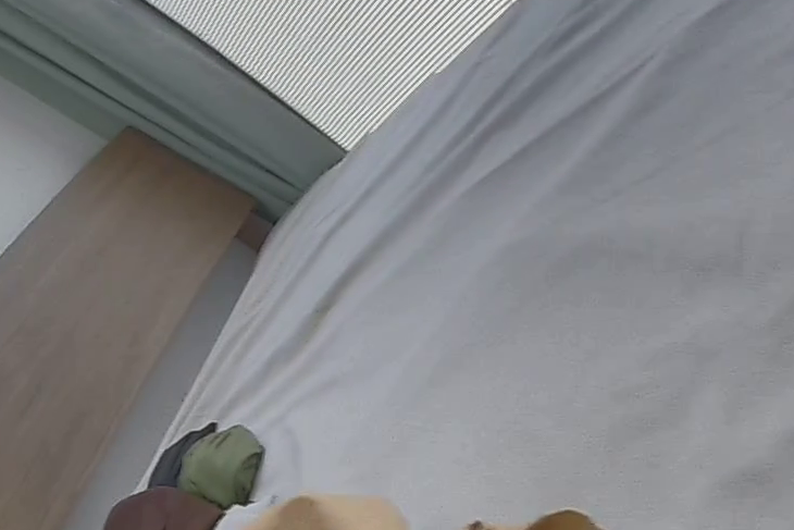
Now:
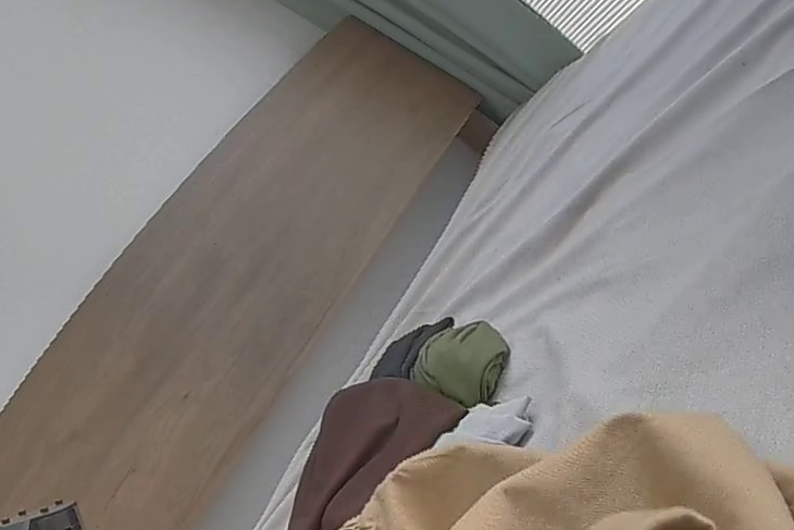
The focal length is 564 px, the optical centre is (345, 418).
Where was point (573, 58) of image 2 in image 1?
[338, 159]
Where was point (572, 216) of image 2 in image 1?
[318, 316]
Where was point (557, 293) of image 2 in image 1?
[302, 392]
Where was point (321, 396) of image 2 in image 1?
[105, 509]
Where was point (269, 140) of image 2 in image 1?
[49, 253]
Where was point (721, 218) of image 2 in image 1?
[426, 312]
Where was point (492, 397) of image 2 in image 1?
[247, 498]
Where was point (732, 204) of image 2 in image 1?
[435, 299]
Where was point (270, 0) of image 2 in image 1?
[54, 110]
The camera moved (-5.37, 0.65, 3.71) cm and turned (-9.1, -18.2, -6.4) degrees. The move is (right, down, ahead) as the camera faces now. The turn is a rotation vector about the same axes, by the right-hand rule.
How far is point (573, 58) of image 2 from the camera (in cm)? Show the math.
Match in image 1: (338, 159)
Lens distortion: too large to triangulate
Depth by eye: about 104.9 cm
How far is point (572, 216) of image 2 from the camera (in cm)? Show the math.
Match in image 1: (318, 316)
Lens distortion: too large to triangulate
Depth by eye: about 54.2 cm
